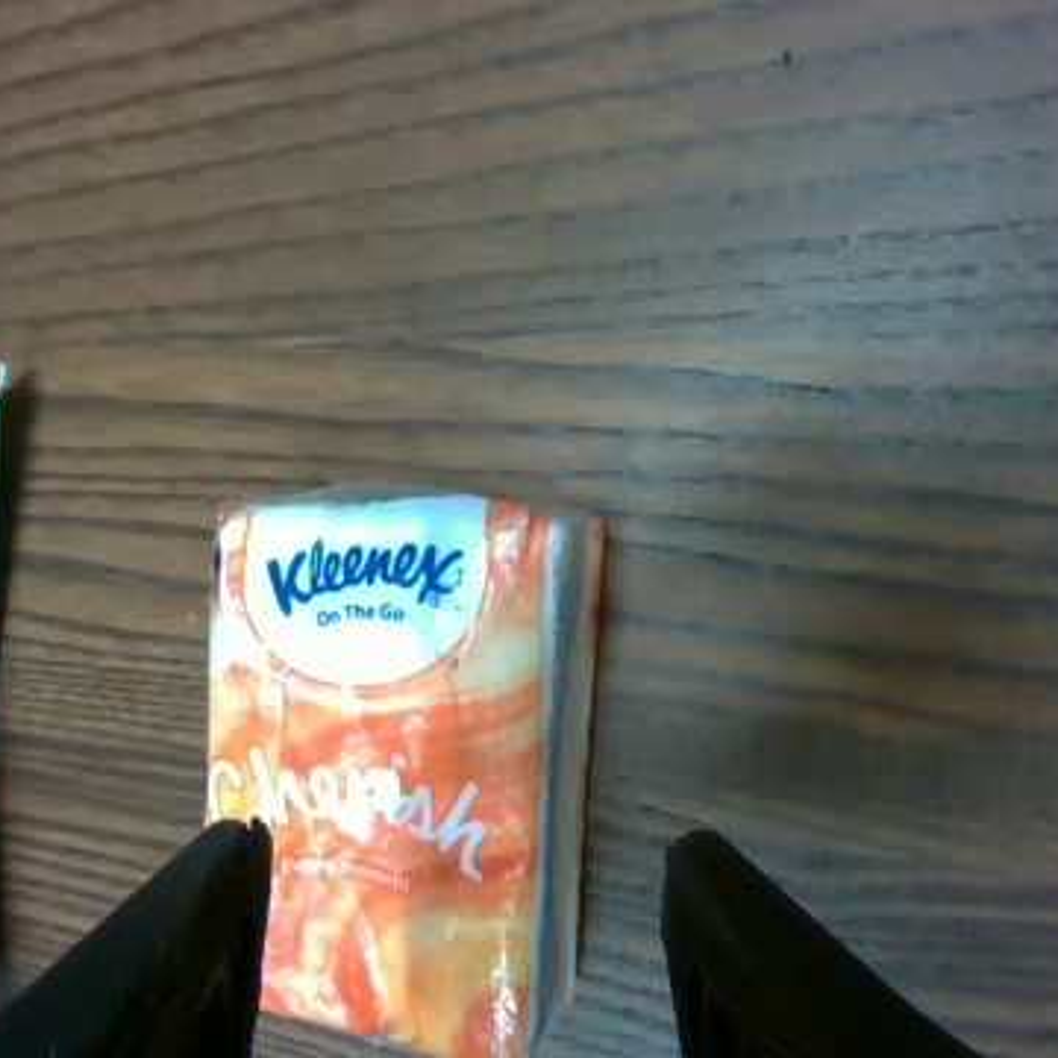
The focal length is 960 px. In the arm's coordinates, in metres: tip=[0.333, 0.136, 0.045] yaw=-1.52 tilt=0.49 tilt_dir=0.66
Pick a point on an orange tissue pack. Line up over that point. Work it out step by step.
Orange tissue pack: pixel (407, 601)
Going straight down, the gripper lands at: (525, 808)
Gap right in the picture ≈ -0.015 m
Gap up in the picture ≈ 0.025 m
Picture right, in the arm's axes = (cos(yaw), sin(yaw)) = (cos(-1.52), sin(-1.52)) = (0.051, -0.999)
Picture up, in the arm's axes = (-sin(yaw), cos(yaw)) = (0.999, 0.051)
Move = gap right × picture right + gap up × picture up = -0.015 × (0.051, -0.999) + 0.025 × (0.999, 0.051) = (0.024, 0.016) m
Target = tip + move = (0.333, 0.136) + (0.024, 0.016) = (0.357, 0.152) m
Distance to move = √(0.024² + 0.016²) = 0.029 m
Lined up already (within 0.02 m)? 0.029 ≥ 0.02, so no
